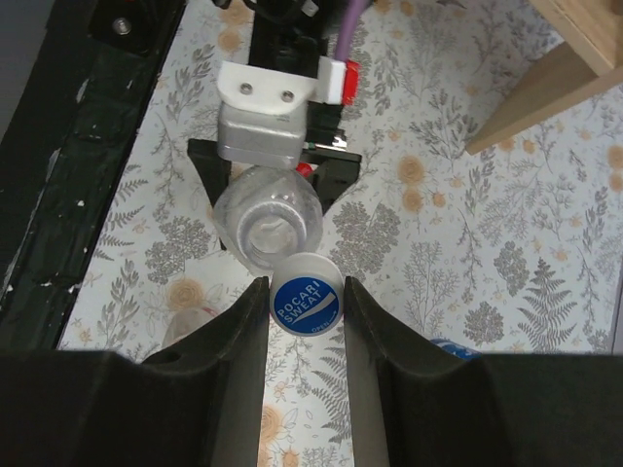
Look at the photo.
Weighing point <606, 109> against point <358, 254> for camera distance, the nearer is point <358, 254>.
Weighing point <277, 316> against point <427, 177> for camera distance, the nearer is point <277, 316>.
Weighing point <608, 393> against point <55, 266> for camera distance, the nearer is point <608, 393>.
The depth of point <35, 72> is forty-two centimetres.
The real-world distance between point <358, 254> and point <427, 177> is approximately fourteen centimetres.
